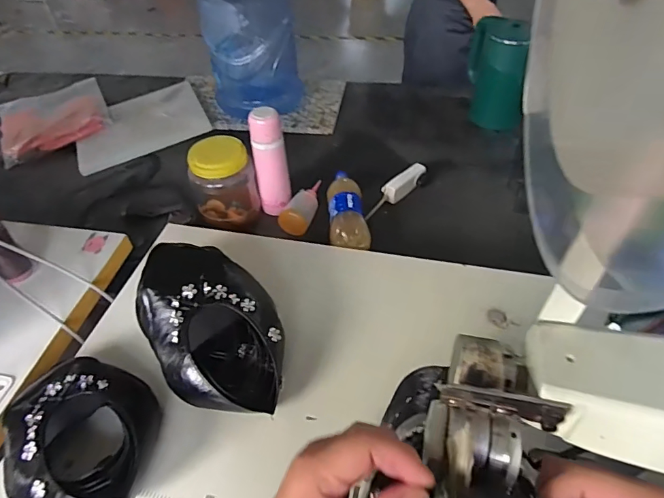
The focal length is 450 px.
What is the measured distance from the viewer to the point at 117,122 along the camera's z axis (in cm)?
121.0

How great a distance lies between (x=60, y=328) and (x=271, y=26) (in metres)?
0.805

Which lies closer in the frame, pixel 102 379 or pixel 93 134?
pixel 102 379

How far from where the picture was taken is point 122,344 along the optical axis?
0.708 meters

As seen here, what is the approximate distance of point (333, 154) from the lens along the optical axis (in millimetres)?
1134

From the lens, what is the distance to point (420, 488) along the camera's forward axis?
0.783ft

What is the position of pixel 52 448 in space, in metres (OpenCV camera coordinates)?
(-0.345, 0.246, 0.554)

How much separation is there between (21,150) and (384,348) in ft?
3.542

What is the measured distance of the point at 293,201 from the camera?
3.190 ft

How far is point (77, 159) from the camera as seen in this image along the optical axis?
113.1cm

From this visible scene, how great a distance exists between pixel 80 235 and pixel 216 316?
41.2 cm

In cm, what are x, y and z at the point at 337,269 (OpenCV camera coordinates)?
(0.9, 3.3, 74.9)

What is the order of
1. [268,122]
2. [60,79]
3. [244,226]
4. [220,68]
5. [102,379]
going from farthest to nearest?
[60,79] → [220,68] → [244,226] → [268,122] → [102,379]

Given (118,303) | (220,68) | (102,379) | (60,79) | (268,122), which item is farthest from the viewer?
(60,79)

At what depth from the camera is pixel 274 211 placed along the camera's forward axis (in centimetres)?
98.2

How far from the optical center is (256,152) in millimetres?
911

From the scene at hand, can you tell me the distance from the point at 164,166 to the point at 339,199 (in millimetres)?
483

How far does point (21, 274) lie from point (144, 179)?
0.386 metres

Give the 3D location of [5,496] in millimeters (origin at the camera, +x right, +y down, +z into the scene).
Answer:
(-399, 301, 547)

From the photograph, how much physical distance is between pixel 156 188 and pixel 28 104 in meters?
0.609

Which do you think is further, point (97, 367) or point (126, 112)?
point (126, 112)

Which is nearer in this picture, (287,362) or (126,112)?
(287,362)

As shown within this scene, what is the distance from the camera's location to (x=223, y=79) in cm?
117.0
